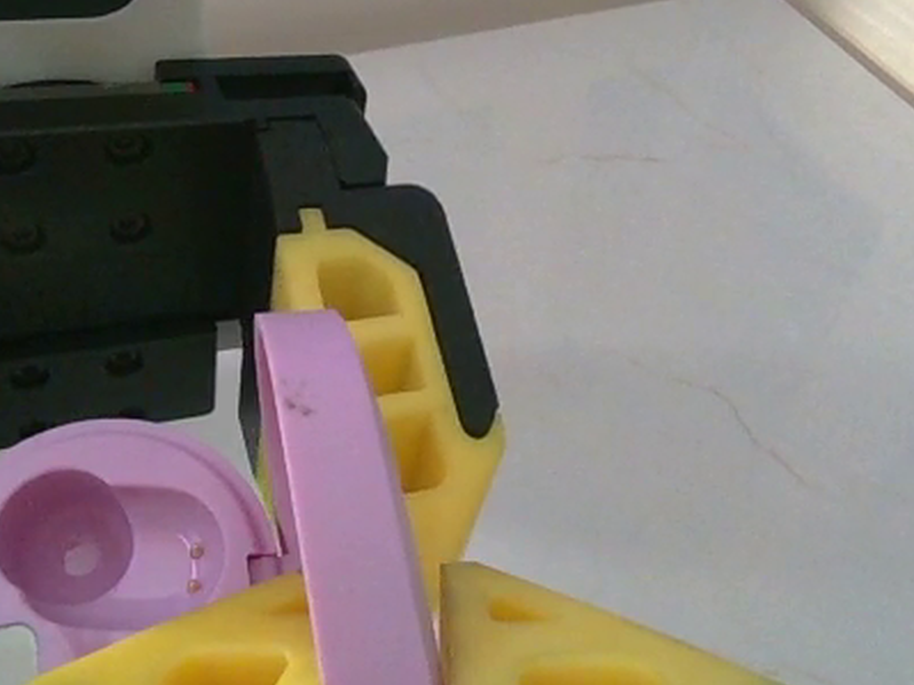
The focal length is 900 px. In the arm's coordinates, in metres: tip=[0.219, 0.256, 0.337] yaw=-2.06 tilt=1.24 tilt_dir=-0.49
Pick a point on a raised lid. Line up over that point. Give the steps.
Raised lid: at (344, 512)
Spot straight below the gripper: (409, 603)
Offset right in the picture ≈ -0.005 m
Offset up in the picture ≈ -0.006 m (measured in the arm's xy plane; from this camera angle, the point appears above the landing spot)
Picture right, in the arm's axes = (cos(yaw), sin(yaw)) = (cos(-2.06), sin(-2.06)) = (-0.470, -0.883)
Picture up, in the arm's axes = (-sin(yaw), cos(yaw)) = (0.883, -0.470)
Move = offset right × picture right + offset up × picture up = -0.005 × (-0.470, -0.883) + (-0.006) × (0.883, -0.470) = (-0.003, 0.007) m
Goal = tip + move = (0.219, 0.256) + (-0.003, 0.007) = (0.216, 0.263) m
Distance to move = √((-0.003)² + 0.007²) = 0.008 m
Lined up before moving (within 0.02 m)? 0.008 < 0.02, so yes
